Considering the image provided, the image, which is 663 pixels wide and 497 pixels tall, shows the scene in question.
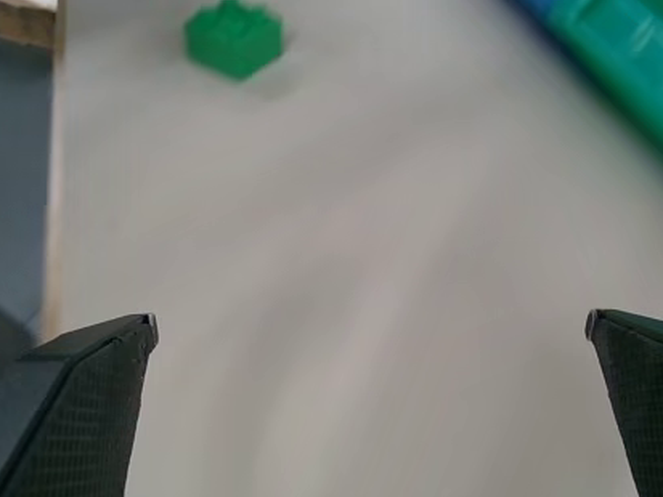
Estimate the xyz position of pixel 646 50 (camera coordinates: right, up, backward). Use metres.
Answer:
(0.117, 0.074, -0.236)

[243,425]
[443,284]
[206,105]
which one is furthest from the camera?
[206,105]

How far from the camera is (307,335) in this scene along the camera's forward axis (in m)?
0.186

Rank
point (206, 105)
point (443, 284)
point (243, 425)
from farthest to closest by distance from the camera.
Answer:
point (206, 105)
point (443, 284)
point (243, 425)

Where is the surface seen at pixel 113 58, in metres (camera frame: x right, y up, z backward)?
(-0.097, 0.085, -0.289)

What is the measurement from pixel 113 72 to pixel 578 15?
0.198m

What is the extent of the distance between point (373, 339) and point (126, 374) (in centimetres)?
10.6

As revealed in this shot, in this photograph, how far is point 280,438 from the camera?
6.41 inches

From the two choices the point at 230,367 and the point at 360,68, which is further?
the point at 360,68

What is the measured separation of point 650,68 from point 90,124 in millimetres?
214

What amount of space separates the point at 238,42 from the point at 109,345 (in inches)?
8.33

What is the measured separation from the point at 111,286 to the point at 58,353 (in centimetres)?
12.7

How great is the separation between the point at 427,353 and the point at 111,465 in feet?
0.380

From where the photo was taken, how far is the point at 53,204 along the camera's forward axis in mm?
222

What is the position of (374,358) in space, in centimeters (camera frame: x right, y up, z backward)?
(1.2, -3.2, -18.1)

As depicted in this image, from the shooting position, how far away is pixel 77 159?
9.41 inches

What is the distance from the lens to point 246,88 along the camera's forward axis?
275mm

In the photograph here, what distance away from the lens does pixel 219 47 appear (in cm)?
27.5

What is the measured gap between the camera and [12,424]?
64mm

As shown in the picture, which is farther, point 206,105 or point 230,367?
point 206,105

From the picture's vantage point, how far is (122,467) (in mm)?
86

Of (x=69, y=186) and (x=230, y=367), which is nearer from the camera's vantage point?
(x=230, y=367)

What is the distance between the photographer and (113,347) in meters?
0.085
